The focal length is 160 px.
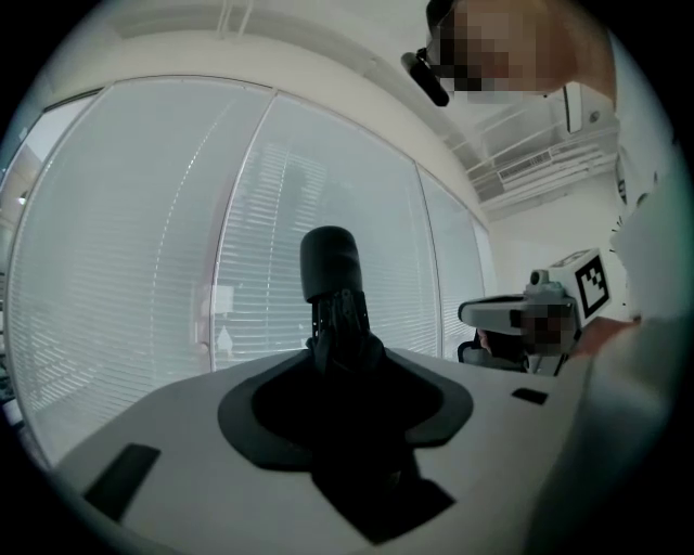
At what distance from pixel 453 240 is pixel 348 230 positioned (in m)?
1.075

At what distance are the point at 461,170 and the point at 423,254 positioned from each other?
2.495 meters

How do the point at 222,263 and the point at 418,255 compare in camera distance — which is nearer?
the point at 222,263

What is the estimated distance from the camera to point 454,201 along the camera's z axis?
1.501m

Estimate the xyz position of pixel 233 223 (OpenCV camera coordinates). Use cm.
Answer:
(-34.5, -15.9, 42.7)

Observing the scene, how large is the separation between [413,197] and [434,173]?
69.6 cm

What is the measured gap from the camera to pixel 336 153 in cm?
69.2

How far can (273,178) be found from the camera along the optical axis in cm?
51.2

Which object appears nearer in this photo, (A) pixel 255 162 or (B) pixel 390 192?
(A) pixel 255 162

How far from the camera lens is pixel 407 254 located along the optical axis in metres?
0.831

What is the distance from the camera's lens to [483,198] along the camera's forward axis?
98.73 inches

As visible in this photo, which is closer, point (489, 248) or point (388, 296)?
point (388, 296)

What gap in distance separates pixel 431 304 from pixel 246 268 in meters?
0.922

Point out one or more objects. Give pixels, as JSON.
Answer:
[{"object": "black umbrella", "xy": [331, 266]}]

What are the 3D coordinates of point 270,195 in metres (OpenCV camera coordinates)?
(-0.263, -0.277, 0.500)

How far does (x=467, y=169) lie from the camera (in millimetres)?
2349

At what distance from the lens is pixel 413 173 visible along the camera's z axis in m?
1.071

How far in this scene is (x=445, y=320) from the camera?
921mm
